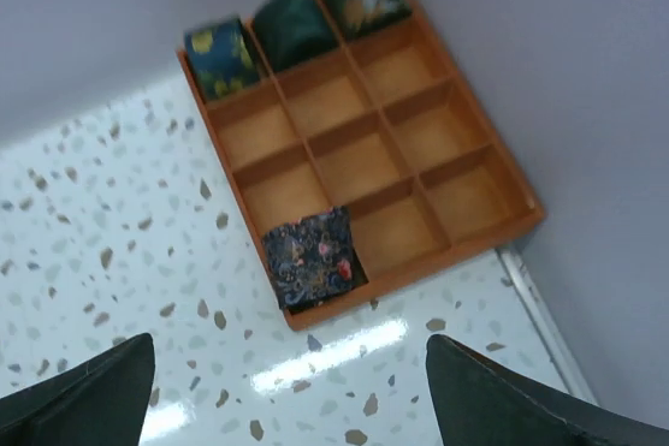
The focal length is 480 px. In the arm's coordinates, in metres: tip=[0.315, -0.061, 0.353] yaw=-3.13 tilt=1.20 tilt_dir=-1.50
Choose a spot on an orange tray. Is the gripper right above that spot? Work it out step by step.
Orange tray: pixel (376, 126)
Spot straight below the gripper: (346, 413)
Offset right in the image ~ 0.043 m
Offset up in the image ~ 0.298 m
Image right, in the arm's axes = (cos(yaw), sin(yaw)) = (cos(-3.13), sin(-3.13)) = (-1.000, -0.012)
Image up, in the arm's axes = (-sin(yaw), cos(yaw)) = (0.012, -1.000)
Move = offset right * image right + offset up * image up = 0.043 * (-1.000, -0.012) + 0.298 * (0.012, -1.000) = (-0.039, -0.299) m
New position = tip + move = (0.315, -0.061) + (-0.039, -0.299) = (0.276, -0.360) m
Distance to move = sqrt((-0.039)**2 + (-0.299)**2) = 0.302 m
Lined up (within 0.02 m)? 0.302 >= 0.02, so no
